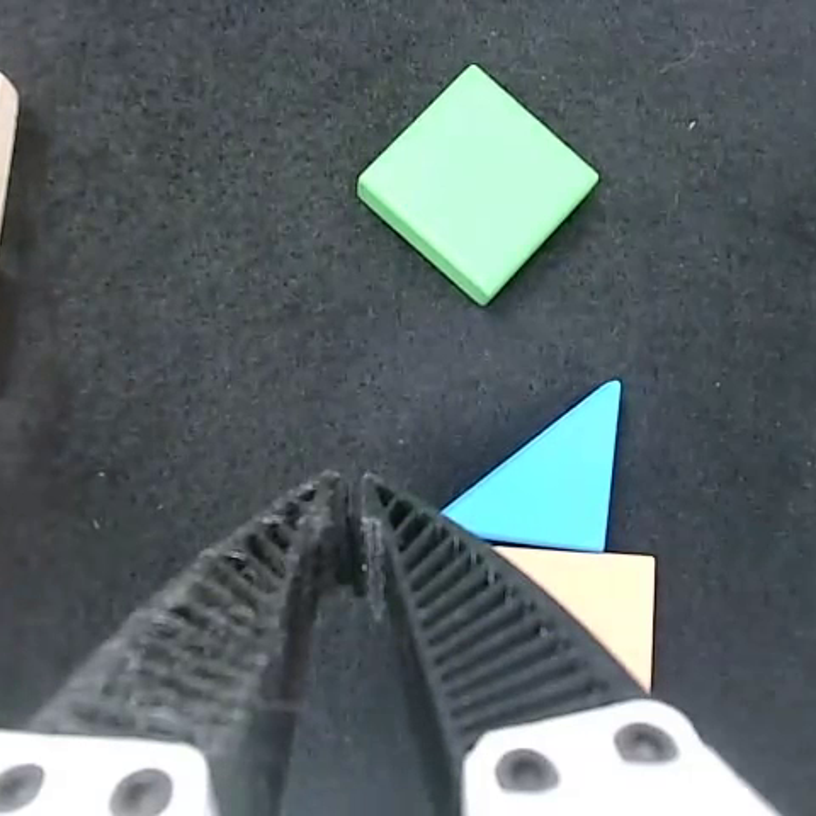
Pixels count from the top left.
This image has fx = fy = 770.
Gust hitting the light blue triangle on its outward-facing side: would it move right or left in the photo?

left

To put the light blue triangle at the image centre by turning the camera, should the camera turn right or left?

right

